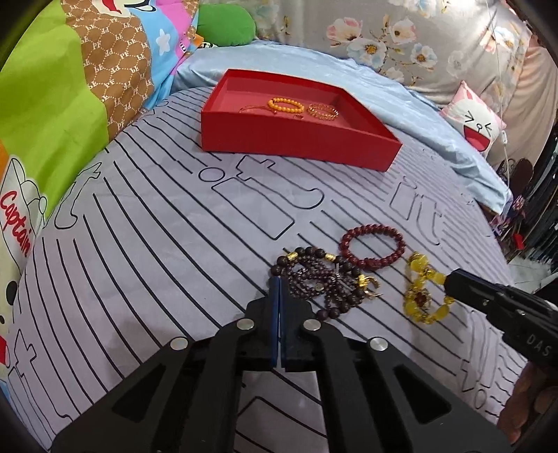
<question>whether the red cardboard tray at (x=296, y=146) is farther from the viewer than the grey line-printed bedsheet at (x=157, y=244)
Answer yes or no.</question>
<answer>Yes.</answer>
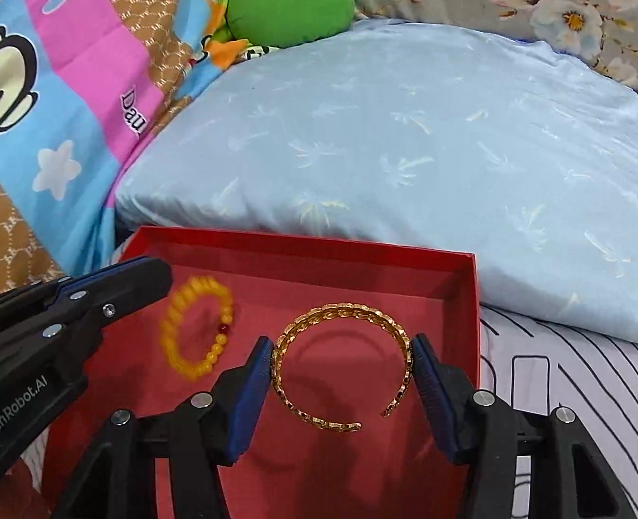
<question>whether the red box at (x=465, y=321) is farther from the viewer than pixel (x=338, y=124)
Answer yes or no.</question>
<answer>No.</answer>
